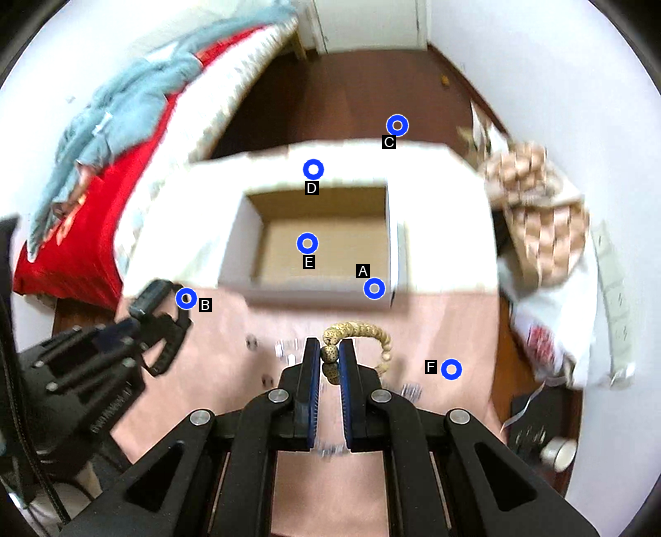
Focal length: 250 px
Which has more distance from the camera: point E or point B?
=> That would be point E.
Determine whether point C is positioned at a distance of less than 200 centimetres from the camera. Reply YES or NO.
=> YES.
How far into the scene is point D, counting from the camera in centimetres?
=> Estimated at 36.5 centimetres.
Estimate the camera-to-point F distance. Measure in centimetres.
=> 24.0 centimetres, roughly.
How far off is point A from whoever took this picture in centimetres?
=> Estimated at 22.7 centimetres.
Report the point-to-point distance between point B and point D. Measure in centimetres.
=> About 27.8 centimetres apart.
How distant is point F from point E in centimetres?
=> roughly 22.9 centimetres
